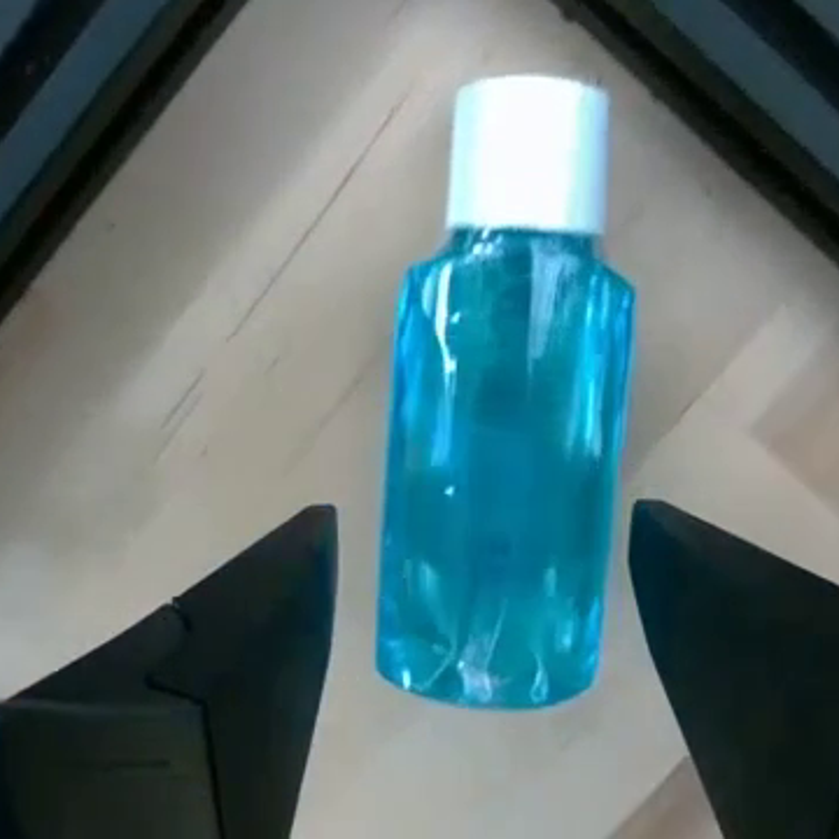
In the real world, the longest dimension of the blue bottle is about 8.9 centimeters.
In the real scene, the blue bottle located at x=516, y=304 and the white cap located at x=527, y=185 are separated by 1.7 centimeters, point to point.
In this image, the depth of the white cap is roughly 10.6 centimeters.
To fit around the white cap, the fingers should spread 2.2 centimeters.
